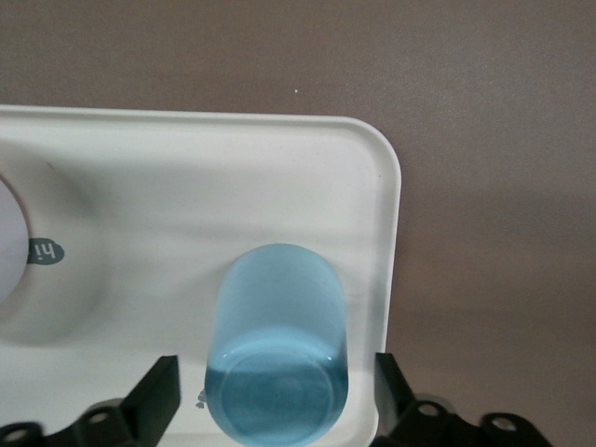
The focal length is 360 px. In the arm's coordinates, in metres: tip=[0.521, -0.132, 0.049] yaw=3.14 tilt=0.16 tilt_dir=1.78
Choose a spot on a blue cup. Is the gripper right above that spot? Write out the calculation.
Blue cup: at (278, 346)
Spot straight below the gripper: (278, 363)
Offset right in the image ≈ 0.002 m
Offset up in the image ≈ 0.028 m
Image right, in the arm's axes = (cos(yaw), sin(yaw)) = (cos(3.14), sin(3.14)) = (-1.000, 0.002)
Image up, in the arm's axes = (-sin(yaw), cos(yaw)) = (-0.002, -1.000)
Move = offset right × image right + offset up × image up = 0.002 × (-1.000, 0.002) + 0.028 × (-0.002, -1.000) = (-0.002, -0.028) m
New position = tip + move = (0.521, -0.132) + (-0.002, -0.028) = (0.519, -0.160) m
Distance to move = √((-0.002)² + (-0.028)²) = 0.028 m
Lined up (within 0.02 m)? 0.028 ≥ 0.02, so no
